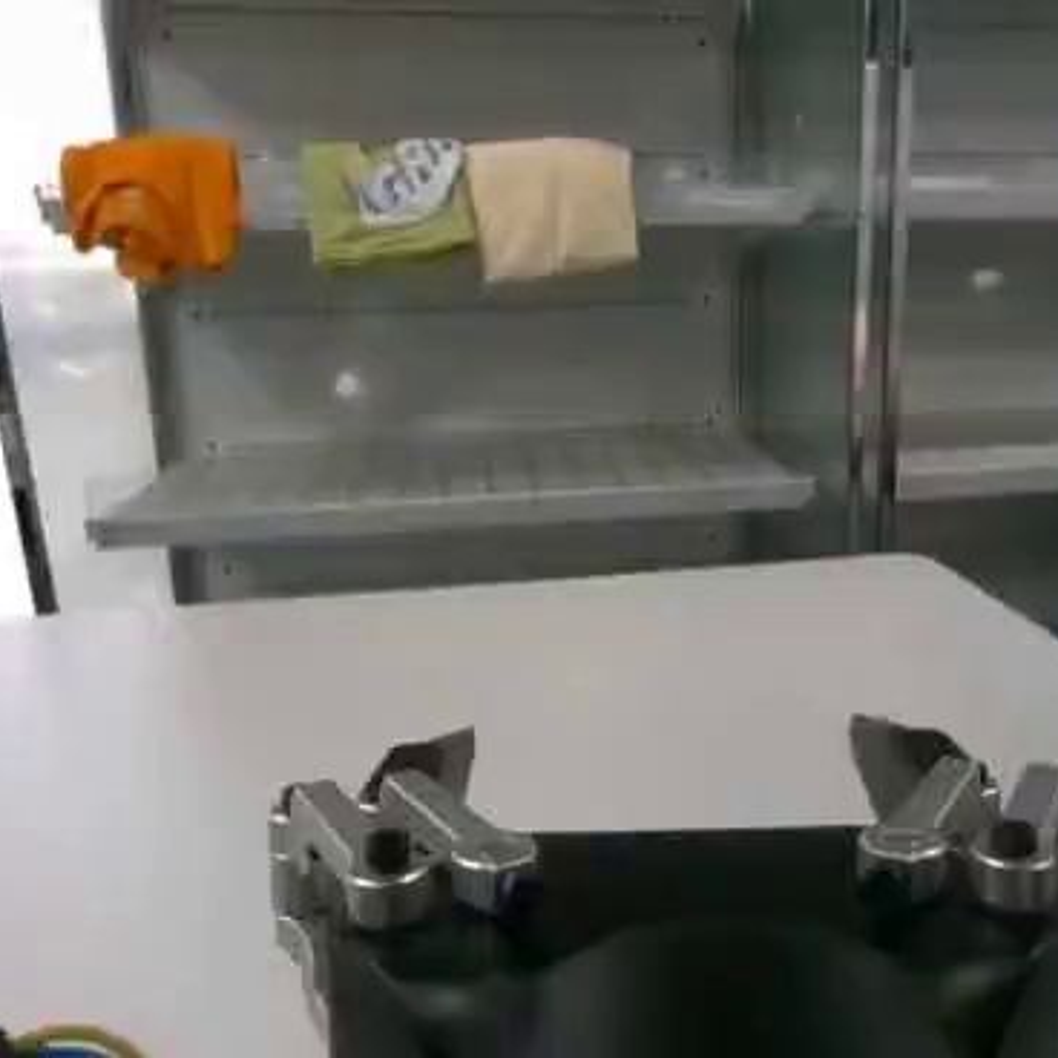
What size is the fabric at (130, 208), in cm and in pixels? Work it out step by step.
True size ≈ 18.4 cm
Edges: (67, 208), (240, 208)
Size in pixels = 240 - 67 = 173 px
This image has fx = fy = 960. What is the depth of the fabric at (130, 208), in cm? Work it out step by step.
Depth = focal length × true size / size in pixels = 960 × 18.4 / 173 = 102.1 cm
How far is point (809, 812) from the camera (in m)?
0.39
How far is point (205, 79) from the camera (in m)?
1.39
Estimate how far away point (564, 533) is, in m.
1.57
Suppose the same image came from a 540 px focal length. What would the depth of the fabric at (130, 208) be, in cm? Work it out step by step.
Depth = focal length × true size / size in pixels = 540 × 18.4 / 173 = 57.4 cm
